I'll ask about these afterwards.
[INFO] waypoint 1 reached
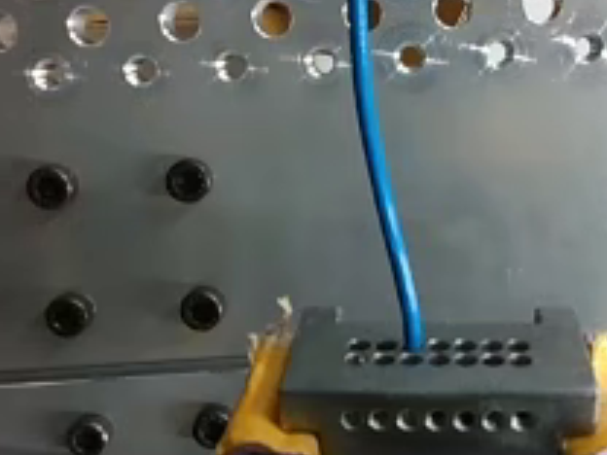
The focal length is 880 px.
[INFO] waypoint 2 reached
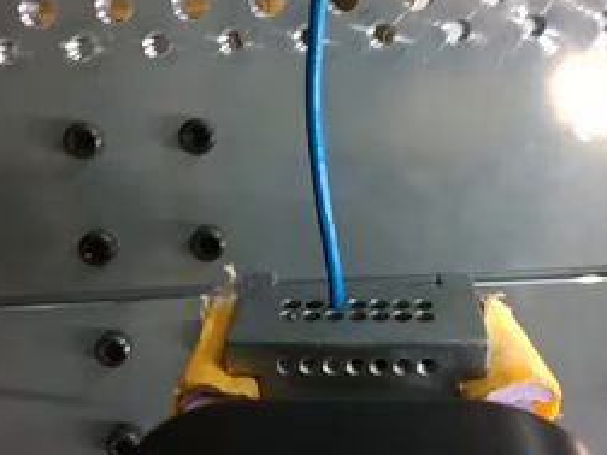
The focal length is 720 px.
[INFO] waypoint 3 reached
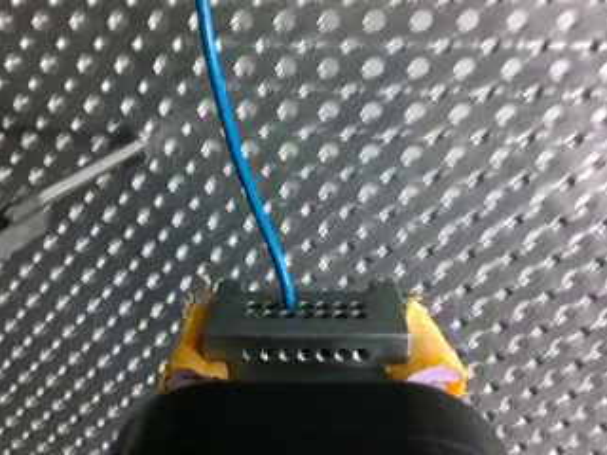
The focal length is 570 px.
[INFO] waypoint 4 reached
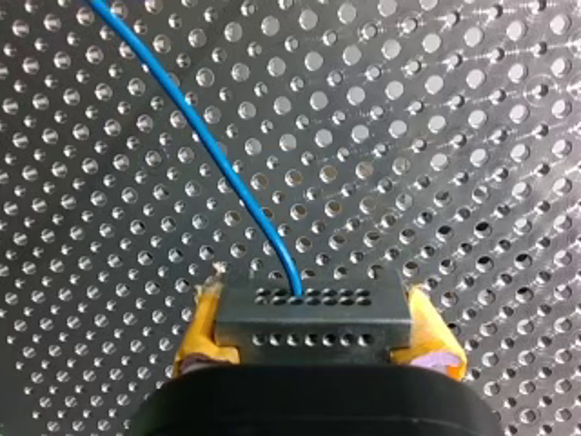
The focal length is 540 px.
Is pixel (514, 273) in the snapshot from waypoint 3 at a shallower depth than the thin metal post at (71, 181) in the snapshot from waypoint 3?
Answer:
No.
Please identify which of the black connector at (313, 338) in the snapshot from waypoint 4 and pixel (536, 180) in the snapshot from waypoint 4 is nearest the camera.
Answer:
The black connector at (313, 338) in the snapshot from waypoint 4 is the nearer one.
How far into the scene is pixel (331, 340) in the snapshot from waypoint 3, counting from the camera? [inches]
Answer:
Depth: 4.4 inches.
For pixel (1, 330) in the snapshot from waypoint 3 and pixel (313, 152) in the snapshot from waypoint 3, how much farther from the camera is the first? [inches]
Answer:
Around 3.1 inches, I think.
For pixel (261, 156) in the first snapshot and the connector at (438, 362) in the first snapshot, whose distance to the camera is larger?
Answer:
Pixel (261, 156) in the first snapshot sits farther back.
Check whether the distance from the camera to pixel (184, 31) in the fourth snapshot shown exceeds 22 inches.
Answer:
No.
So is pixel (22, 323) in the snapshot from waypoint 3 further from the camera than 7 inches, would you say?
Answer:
Yes.
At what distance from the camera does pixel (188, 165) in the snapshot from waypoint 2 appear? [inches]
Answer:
It's roughly 8.0 inches from the lens.
